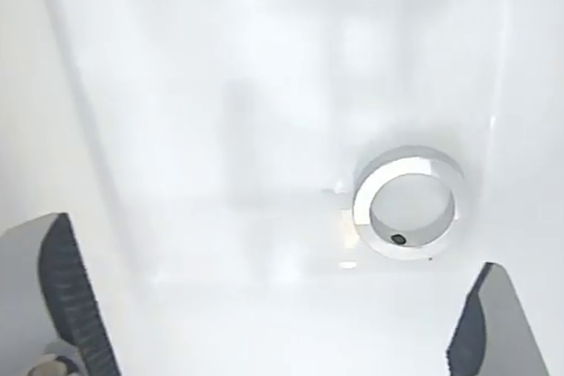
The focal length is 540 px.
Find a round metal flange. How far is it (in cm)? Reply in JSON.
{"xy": [407, 205], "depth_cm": 23.7}
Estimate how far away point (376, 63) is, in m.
0.21
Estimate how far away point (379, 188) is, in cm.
22.3
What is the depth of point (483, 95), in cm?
21.2
